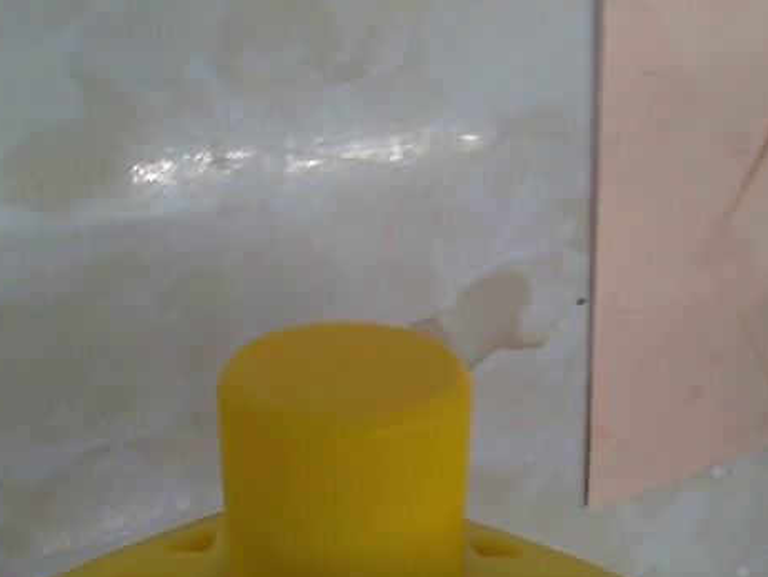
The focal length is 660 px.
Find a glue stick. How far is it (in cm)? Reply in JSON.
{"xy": [344, 417], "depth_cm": 5.6}
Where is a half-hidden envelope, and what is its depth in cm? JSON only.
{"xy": [733, 92], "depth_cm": 19.8}
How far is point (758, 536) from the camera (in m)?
0.261
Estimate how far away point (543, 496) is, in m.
0.209
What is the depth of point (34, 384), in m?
0.143
